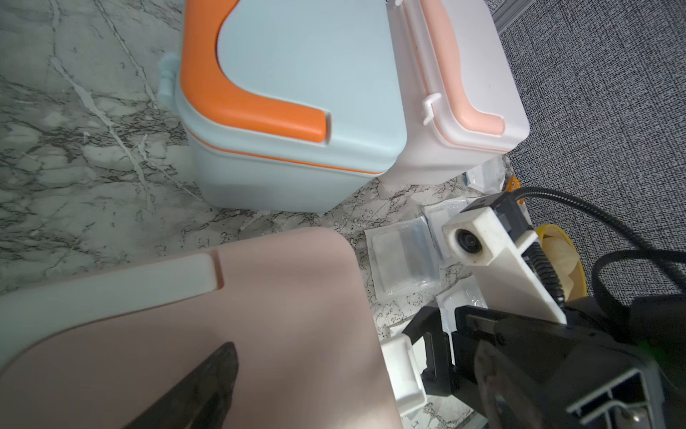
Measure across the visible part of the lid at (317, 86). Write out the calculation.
True size ≈ 14.3 cm
Edges: (181, 86), (398, 86)
Size in pixels = 398 - 181 = 217 px
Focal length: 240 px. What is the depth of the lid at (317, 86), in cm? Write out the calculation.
Depth = focal length · true size / size in pixels = 240 · 14.3 / 217 = 15.8 cm
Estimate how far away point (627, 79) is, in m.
0.47
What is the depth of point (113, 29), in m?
0.24
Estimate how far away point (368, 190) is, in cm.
34.3
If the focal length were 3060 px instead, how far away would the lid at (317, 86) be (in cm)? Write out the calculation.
Depth = focal length · true size / size in pixels = 3060 · 14.3 / 217 = 201.6 cm
